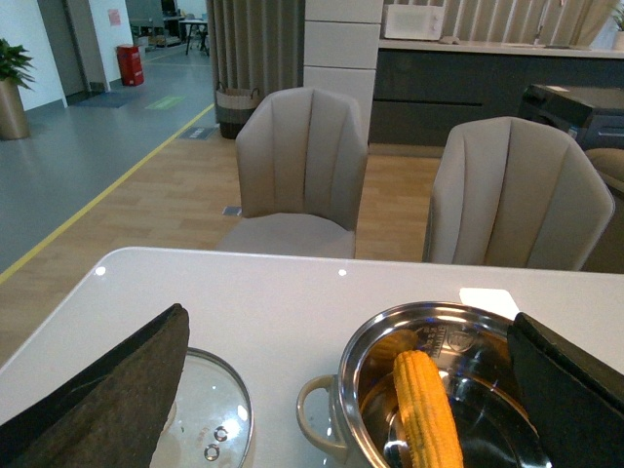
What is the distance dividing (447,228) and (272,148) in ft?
2.366

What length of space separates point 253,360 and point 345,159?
972mm

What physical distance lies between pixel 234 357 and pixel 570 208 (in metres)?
1.006

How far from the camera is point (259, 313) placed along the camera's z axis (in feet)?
2.075

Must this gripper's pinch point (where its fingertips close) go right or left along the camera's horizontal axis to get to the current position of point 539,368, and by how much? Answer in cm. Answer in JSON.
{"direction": "right", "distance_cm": 4.3}

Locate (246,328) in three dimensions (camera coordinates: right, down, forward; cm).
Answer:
(-10.0, 13.6, 60.2)

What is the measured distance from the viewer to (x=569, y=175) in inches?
41.73

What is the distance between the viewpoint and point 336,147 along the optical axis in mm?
1414

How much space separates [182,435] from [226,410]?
0.055m

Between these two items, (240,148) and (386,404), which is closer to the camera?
(386,404)

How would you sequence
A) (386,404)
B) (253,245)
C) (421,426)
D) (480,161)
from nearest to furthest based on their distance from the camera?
(421,426) < (386,404) < (480,161) < (253,245)

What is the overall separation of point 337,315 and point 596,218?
2.720 ft

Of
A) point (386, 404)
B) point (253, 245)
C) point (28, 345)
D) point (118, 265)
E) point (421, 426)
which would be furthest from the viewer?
point (253, 245)

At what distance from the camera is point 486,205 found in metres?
1.138

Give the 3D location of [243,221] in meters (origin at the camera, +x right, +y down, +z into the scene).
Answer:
(-0.263, -0.071, 1.511)

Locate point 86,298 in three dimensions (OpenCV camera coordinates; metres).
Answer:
(-0.379, 0.099, 0.652)

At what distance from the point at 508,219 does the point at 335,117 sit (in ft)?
2.203

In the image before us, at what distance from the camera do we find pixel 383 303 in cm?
66.3

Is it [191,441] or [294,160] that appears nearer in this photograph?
[191,441]

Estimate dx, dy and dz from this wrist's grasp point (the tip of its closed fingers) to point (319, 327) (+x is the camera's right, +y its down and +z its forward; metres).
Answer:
(0.004, 0.114, 0.507)

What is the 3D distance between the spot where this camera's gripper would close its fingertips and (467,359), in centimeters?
38.7

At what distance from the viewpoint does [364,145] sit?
4.350ft

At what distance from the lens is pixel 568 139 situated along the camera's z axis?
1084mm

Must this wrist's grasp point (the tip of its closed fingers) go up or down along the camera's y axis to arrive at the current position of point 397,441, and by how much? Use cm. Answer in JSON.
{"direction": "down", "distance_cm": 18.6}

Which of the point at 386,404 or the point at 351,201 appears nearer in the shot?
the point at 386,404

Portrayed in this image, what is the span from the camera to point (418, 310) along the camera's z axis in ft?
1.417

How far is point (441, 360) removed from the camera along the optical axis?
1.440ft
